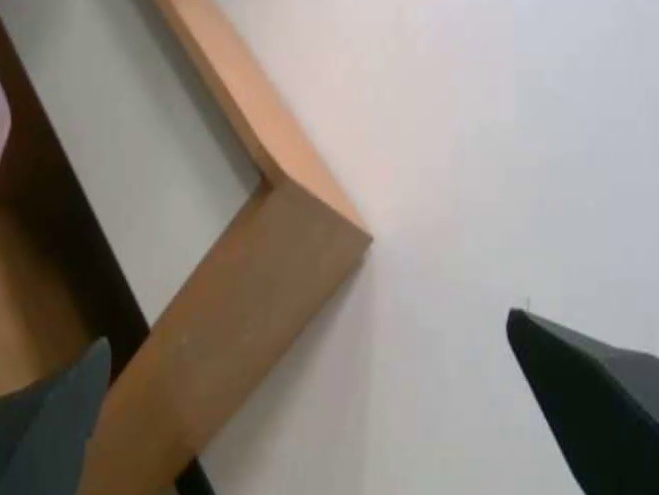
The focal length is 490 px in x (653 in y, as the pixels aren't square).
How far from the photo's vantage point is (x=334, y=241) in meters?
0.580

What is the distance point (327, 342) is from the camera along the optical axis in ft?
2.378

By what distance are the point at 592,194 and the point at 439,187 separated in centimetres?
17.9

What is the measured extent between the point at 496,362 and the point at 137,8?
522 mm

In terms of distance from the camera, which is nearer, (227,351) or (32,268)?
(227,351)

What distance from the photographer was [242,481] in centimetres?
75.4

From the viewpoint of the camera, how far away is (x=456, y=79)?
700 millimetres

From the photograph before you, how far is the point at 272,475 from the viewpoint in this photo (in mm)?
737

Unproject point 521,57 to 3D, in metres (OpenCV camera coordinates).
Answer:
(0.242, -0.182, 0.677)

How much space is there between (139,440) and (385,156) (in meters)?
0.437

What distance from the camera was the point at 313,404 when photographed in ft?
2.377

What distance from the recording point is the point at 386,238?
710mm

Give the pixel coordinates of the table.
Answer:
(271,228)

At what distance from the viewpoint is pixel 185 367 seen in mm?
500

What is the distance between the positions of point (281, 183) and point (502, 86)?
404 millimetres

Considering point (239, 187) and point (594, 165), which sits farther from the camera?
point (594, 165)

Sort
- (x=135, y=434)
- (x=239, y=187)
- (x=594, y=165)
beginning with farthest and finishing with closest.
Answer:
(x=594, y=165), (x=135, y=434), (x=239, y=187)

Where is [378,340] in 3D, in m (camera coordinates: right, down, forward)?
(0.066, 0.099, 0.702)
